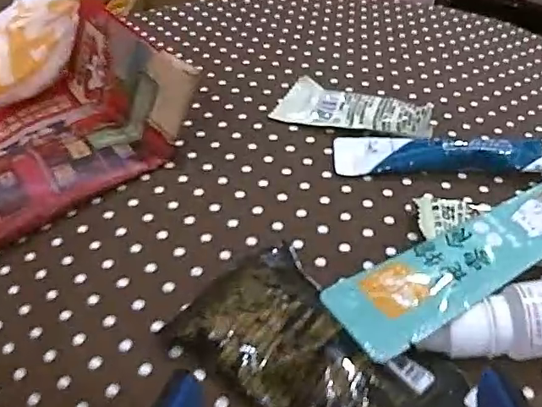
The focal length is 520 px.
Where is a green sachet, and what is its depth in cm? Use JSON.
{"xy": [350, 112], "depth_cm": 24.4}
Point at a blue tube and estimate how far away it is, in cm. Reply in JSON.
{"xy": [451, 155], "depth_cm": 21.8}
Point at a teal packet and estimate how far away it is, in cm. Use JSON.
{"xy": [476, 254], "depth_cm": 16.6}
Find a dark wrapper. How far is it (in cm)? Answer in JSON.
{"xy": [323, 371], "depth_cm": 14.0}
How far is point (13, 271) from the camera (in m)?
0.168
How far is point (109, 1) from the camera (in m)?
1.125
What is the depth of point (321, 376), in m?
0.139
